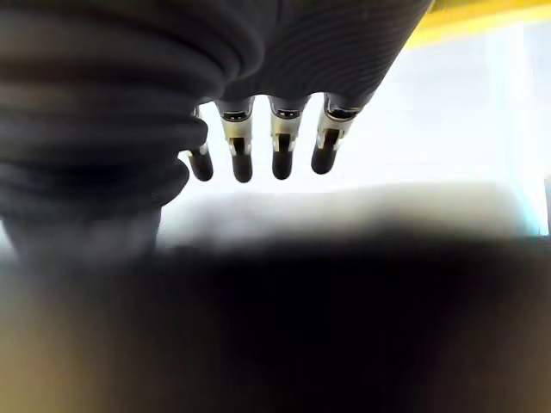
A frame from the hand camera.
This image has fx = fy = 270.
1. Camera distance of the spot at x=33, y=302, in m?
0.072 m
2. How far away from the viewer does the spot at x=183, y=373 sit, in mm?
73 mm
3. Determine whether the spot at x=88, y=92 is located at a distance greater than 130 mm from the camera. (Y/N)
N
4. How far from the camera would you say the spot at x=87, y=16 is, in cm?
5.2 cm
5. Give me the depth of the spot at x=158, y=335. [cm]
7.9 cm
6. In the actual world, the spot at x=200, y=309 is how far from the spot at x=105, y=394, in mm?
30 mm
